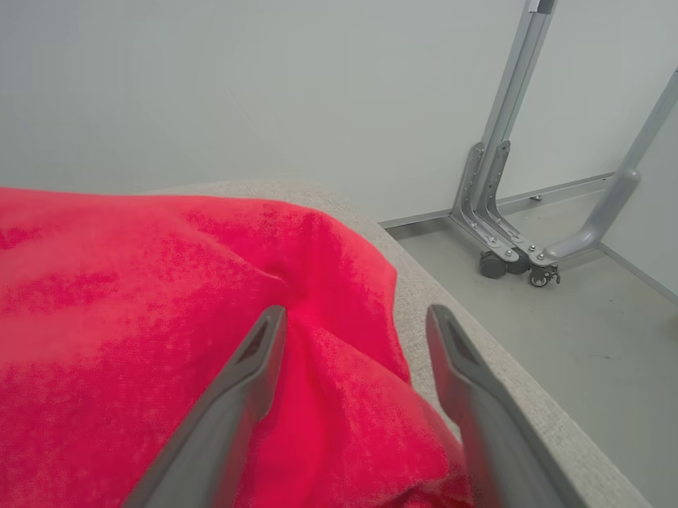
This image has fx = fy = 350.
Query: So how far away from us is the point at x=676, y=109 in this picture (cm)?
Result: approximately 58 cm
Query: From where the camera stands, is the point at x=403, y=33 or the point at x=7, y=73 closer?
Result: the point at x=7, y=73
Query: which is deeper the point at x=631, y=403 or the point at x=546, y=273
Result: the point at x=546, y=273
Query: If you measured straight from the point at x=631, y=403 to the point at x=378, y=199 with a ruler, what would you get (cm)?
Result: approximately 64 cm
Query: Checking: how far is the point at x=425, y=152 from my camera right now (cm)?
Result: approximately 71 cm
Query: How much distance separates the camera from the point at x=378, y=199 (cm)?
Result: approximately 74 cm
